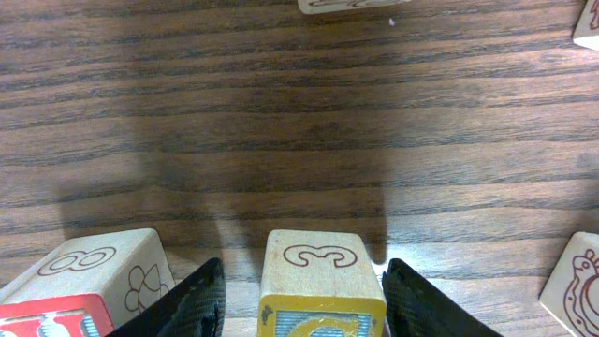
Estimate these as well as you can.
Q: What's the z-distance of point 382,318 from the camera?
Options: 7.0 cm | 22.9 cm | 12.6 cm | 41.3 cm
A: 7.0 cm
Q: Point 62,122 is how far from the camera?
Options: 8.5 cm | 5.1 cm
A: 8.5 cm
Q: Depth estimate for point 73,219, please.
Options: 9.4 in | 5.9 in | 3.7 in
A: 3.7 in
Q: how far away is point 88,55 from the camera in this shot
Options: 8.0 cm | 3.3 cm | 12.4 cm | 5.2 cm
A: 8.0 cm
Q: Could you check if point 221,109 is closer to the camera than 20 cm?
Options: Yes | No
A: Yes
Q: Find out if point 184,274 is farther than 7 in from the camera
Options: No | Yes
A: No
